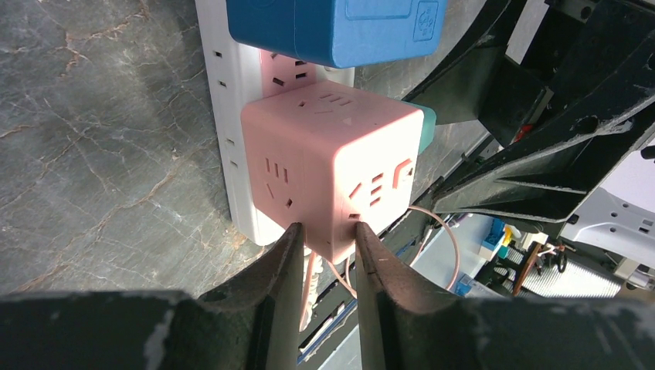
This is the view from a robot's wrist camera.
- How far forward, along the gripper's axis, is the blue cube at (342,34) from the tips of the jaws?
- About 1.3 cm.
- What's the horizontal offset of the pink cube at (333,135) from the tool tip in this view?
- Right by 0.2 cm.
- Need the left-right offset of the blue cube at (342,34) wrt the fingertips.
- Right by 0.5 cm.
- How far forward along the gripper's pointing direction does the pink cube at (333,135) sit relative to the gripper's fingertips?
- About 1.3 cm.
